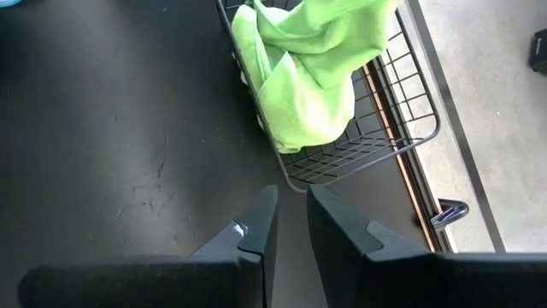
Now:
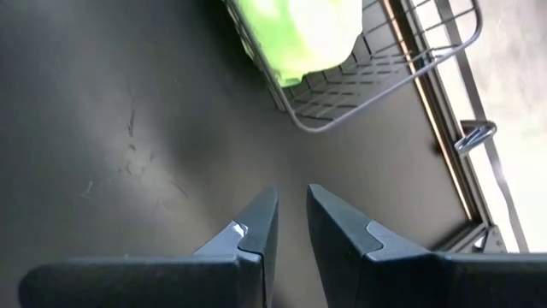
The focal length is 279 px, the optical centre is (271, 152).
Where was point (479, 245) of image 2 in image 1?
out of view
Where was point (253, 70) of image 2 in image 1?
[264, 138]
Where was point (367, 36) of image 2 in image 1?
[359, 121]
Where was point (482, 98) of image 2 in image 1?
[484, 182]
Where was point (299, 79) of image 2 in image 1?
[298, 150]
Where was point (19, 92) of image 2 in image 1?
[85, 134]
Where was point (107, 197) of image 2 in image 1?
[130, 224]
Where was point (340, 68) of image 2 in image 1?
[334, 143]
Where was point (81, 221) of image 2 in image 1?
[105, 241]
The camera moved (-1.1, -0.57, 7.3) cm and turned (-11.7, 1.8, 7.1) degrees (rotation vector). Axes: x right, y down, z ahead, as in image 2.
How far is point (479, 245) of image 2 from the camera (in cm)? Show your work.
In image 1: out of view, so can't triangulate
Depth ≈ 43.7 cm
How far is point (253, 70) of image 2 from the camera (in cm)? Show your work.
In image 1: (264, 138)
Lens distortion: small
Without the rotation = (264, 138) rotated by (11.7, -1.8, -7.1) degrees = (250, 81)
Disparity in y = 81 − 70 = 11 px
Pixels from centre = 81 − 152 = -71 px
Depth = (focal length × move down − pixels from centre × move ahead) ÷ disparity = (279 × (-0.57) − (-71) × 7.3) ÷ 11 = (-159.03 − (-518.3)) ÷ 11 = 359.27 ÷ 11 = 32.7 cm
